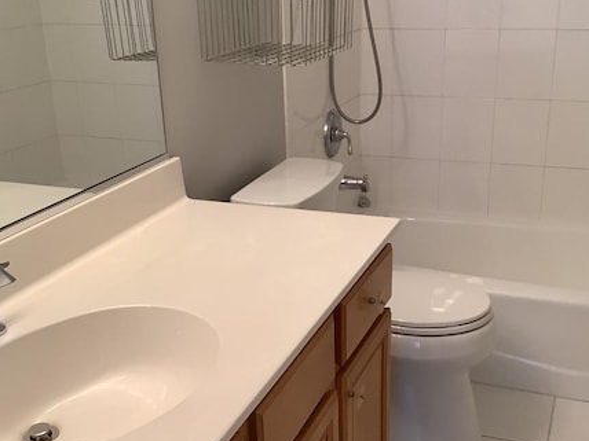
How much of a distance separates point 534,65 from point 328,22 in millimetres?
787

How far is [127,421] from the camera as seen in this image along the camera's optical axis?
1.19 meters

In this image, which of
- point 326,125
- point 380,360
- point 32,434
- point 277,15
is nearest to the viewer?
point 32,434

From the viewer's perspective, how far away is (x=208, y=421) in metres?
0.97

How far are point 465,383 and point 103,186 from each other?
117 centimetres

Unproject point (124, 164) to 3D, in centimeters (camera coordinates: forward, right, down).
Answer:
(170, -36, -12)

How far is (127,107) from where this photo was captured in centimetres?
171

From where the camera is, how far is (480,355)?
217 centimetres

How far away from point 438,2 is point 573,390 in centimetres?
143

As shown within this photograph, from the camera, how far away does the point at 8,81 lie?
4.68 feet

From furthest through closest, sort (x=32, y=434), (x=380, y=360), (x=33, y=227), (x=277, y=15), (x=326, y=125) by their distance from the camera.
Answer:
(x=326, y=125) → (x=277, y=15) → (x=380, y=360) → (x=33, y=227) → (x=32, y=434)

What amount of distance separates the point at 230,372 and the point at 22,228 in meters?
0.54

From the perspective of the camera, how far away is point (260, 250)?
1512 mm

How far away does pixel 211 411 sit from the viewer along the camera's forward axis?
0.99 meters

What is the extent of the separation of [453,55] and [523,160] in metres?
0.46

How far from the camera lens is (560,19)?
9.04 ft

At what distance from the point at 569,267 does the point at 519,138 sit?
0.51m

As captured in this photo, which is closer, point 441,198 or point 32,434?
point 32,434

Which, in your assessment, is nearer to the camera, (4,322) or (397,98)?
(4,322)

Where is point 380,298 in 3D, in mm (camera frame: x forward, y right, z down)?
(1637, 177, 162)

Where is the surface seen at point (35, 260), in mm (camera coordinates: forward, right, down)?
(1407, -455, 70)

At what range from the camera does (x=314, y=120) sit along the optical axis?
2.66m

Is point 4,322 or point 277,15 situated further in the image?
point 277,15
